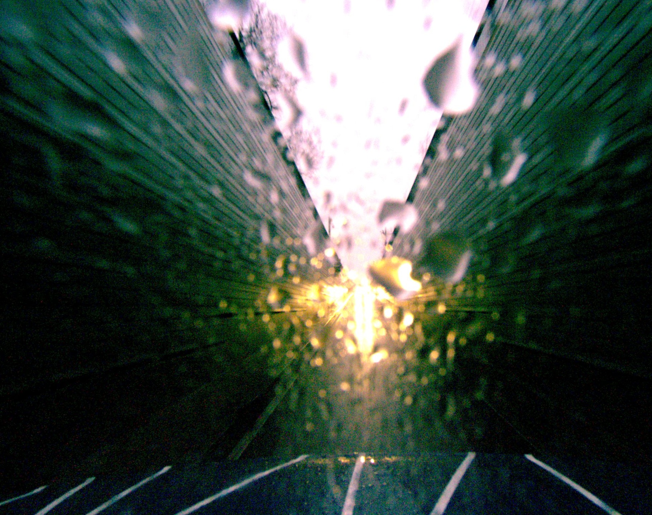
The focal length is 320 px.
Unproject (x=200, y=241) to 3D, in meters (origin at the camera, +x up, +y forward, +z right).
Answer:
(0.23, 5.38, -1.95)

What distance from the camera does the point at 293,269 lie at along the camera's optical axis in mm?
12201

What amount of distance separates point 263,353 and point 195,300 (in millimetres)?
3554

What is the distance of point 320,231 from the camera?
19812 millimetres

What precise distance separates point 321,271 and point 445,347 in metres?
12.8

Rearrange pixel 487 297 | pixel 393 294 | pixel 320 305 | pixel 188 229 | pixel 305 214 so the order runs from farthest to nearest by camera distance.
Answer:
pixel 393 294 → pixel 320 305 → pixel 305 214 → pixel 487 297 → pixel 188 229

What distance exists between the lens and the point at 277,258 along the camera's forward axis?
32.7 ft

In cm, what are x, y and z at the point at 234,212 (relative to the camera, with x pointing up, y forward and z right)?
(89, 687, -181)

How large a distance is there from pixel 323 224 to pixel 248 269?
53.4 ft

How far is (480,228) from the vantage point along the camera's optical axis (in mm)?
6172

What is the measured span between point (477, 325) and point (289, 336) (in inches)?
256

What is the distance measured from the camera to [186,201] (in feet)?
16.4

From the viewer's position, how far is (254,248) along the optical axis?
797 cm

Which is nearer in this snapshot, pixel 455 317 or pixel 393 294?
pixel 455 317

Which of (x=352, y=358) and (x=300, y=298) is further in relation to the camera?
(x=300, y=298)

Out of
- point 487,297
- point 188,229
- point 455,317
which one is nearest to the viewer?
point 188,229

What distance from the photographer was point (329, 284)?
975 inches

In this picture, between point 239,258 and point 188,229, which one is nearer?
point 188,229

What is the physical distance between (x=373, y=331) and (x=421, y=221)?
4.67m

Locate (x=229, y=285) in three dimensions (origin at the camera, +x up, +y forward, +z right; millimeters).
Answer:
(-541, 6406, -1822)

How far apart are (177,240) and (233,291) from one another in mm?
2013

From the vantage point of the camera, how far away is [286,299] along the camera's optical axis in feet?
35.6

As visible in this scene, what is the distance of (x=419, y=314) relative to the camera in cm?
1304
